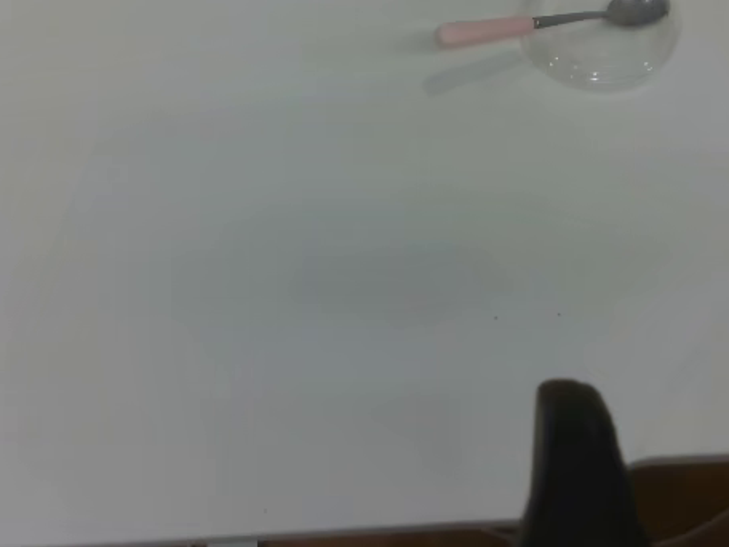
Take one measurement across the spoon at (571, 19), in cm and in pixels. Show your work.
Physical size ~ 13.3 cm
Endpoints: (441, 45), (669, 0)
Size in pixels = sqrt((669 - 441)**2 + (45 - 0)**2) = 232 px
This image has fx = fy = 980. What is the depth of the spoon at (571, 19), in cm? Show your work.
Depth = focal length * physical size / size in pixels = 980 * 13.3 / 232 = 56.2 cm
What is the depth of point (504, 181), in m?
0.523
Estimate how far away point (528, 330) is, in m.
0.488
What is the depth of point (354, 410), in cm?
47.2
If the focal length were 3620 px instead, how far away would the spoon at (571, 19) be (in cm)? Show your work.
Depth = focal length * physical size / size in pixels = 3620 * 13.3 / 232 = 207.5 cm
